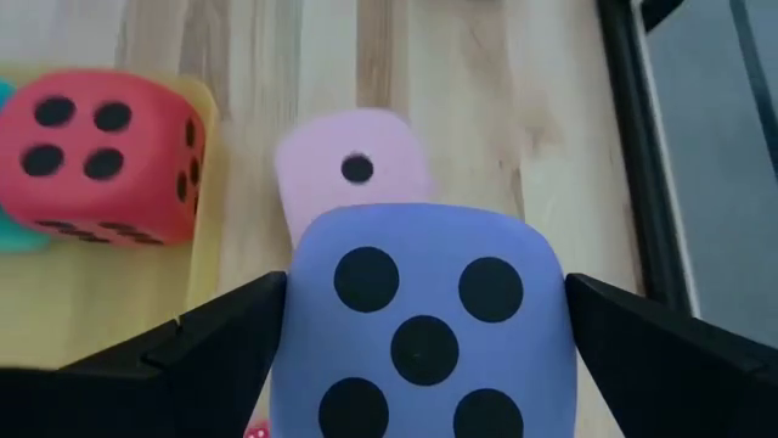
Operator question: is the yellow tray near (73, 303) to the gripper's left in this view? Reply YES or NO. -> YES
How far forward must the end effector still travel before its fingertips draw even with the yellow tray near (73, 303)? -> 4.4 inches
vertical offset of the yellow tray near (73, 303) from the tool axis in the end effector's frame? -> down: 3.1 inches
